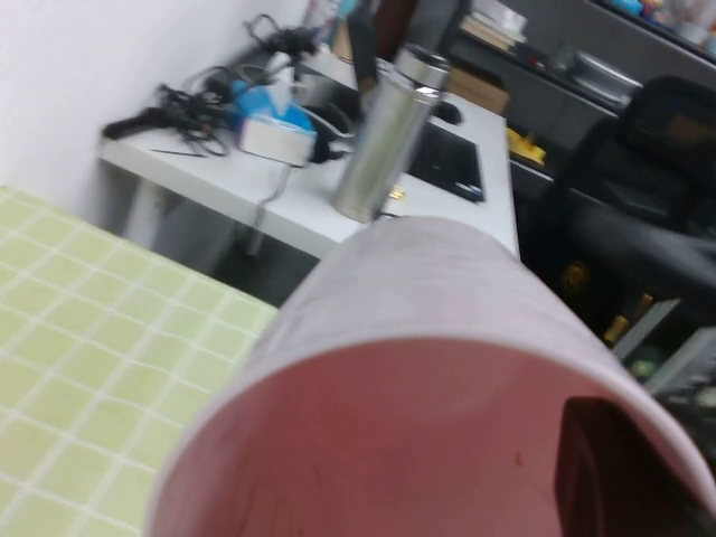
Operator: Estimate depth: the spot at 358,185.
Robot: ~87.4 cm
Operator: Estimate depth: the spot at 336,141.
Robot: ~101.2 cm
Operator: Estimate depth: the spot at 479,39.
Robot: ~222.6 cm
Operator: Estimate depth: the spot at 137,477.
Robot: ~45.6 cm
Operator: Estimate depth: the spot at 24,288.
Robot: ~56.3 cm
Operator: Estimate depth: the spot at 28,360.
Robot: ~49.8 cm
